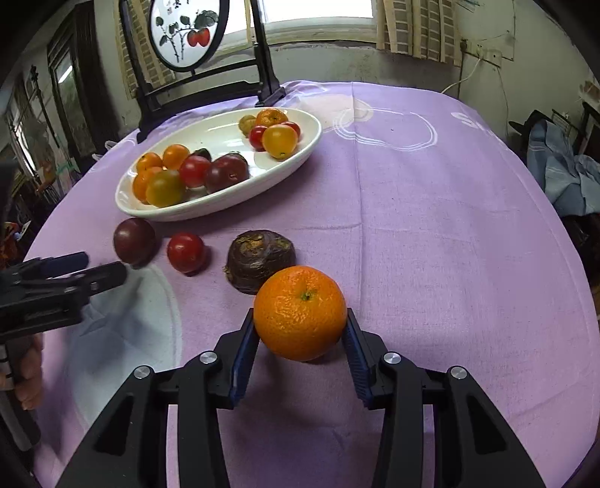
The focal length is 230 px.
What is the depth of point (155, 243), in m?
0.185
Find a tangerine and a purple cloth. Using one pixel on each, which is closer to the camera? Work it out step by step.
Tangerine: at (300, 312), depth ~ 9.5 cm
Purple cloth: at (431, 244), depth ~ 14.9 cm
Compare the depths: 9.5 < 14.9
Closer to the camera: tangerine
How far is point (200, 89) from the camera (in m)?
0.898
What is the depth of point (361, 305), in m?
0.133
